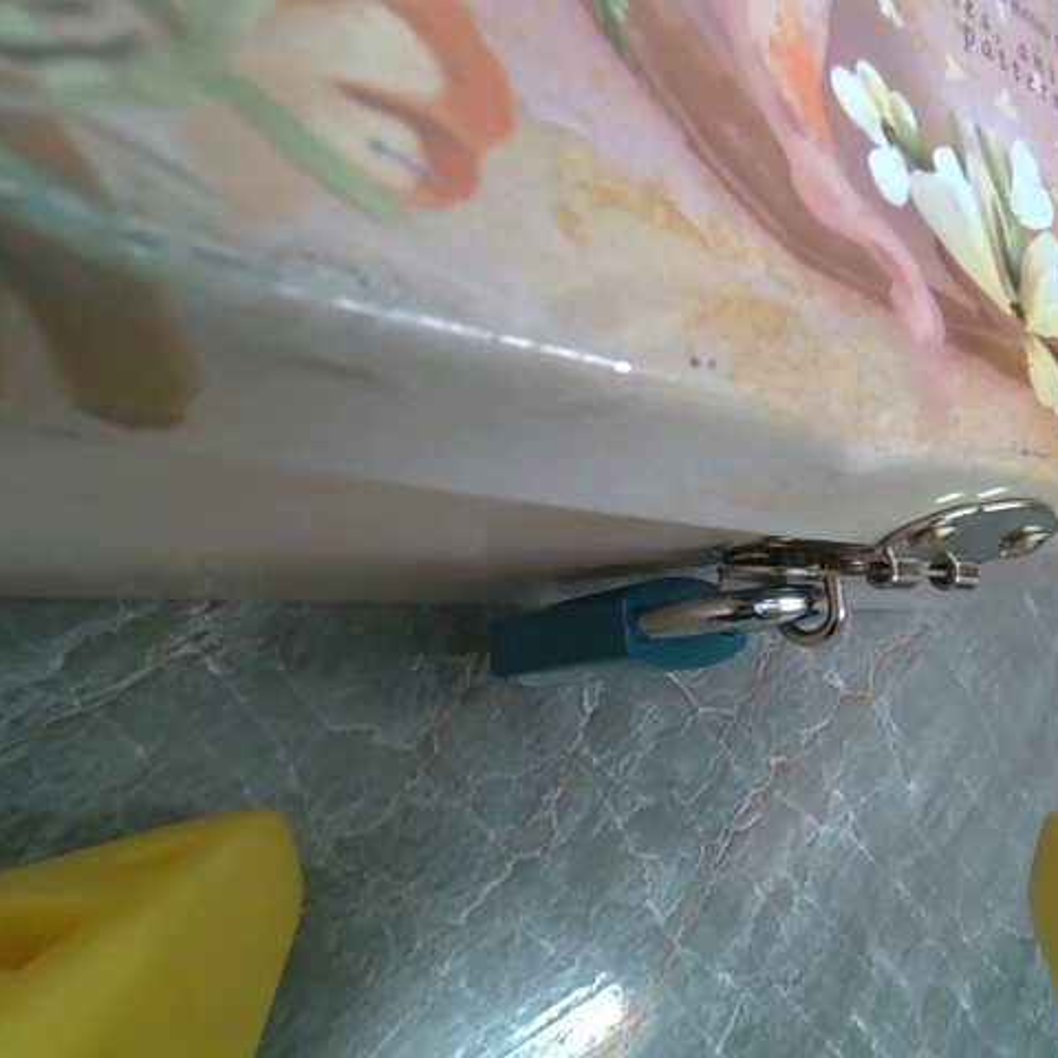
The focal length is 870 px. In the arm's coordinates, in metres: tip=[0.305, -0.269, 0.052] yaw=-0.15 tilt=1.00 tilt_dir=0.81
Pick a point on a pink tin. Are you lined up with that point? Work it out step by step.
Pink tin: pixel (620, 329)
Going straight down, the gripper lands at: (476, 842)
Error right in the picture ≈ -0.041 m (measured in the arm's xy plane; from this camera angle, the point appears right of the landing spot)
Error up in the picture ≈ 0.028 m
Picture right, in the arm's axes = (cos(yaw), sin(yaw)) = (cos(-0.15), sin(-0.15)) = (0.989, -0.149)
Picture up, in the arm's axes = (-sin(yaw), cos(yaw)) = (0.149, 0.989)
Move = error right × picture right + error up × picture up = -0.041 × (0.989, -0.149) + 0.028 × (0.149, 0.989) = (-0.036, 0.034) m
Goal = tip + move = (0.305, -0.269) + (-0.036, 0.034) = (0.269, -0.235) m
Distance to move = √((-0.036)² + 0.034²) = 0.050 m
Lined up (within 0.02 m)? 0.050 ≥ 0.02, so no
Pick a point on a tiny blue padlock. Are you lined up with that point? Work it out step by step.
Tiny blue padlock: pixel (596, 629)
Going straight down, the gripper lands at: (476, 842)
Error right in the picture ≈ -0.004 m
Error up in the picture ≈ 0.026 m
Picture right, in the arm's axes = (cos(yaw), sin(yaw)) = (cos(-0.15), sin(-0.15)) = (0.989, -0.149)
Picture up, in the arm's axes = (-sin(yaw), cos(yaw)) = (0.149, 0.989)
Move = error right × picture right + error up × picture up = -0.004 × (0.989, -0.149) + 0.026 × (0.149, 0.989) = (0.000, 0.026) m
Goal = tip + move = (0.305, -0.269) + (0.000, 0.026) = (0.305, -0.243) m
Distance to move = √(0.000² + 0.026²) = 0.026 m
Lined up (within 0.02 m)? 0.026 ≥ 0.02, so no
